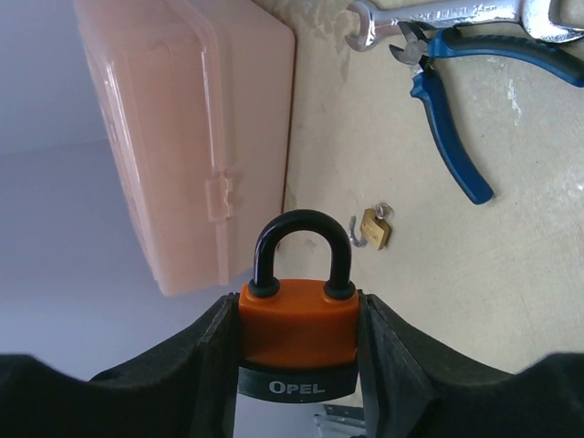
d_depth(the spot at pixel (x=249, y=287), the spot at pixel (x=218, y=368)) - 38 mm.
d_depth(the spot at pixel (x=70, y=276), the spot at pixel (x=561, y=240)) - 530 mm.
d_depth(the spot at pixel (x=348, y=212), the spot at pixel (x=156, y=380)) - 420 mm.
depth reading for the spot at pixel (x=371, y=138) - 403 mm.
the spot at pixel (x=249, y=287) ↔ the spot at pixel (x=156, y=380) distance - 73 mm.
